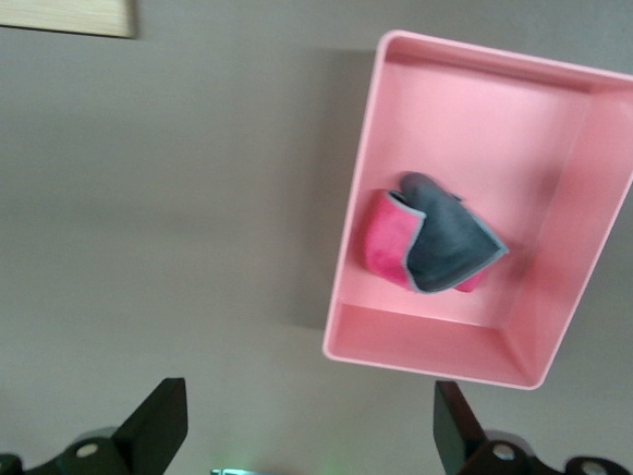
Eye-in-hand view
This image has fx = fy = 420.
Estimate the straight-line distance from the gripper tips to the bin at pixel (537,106).
16.0 inches

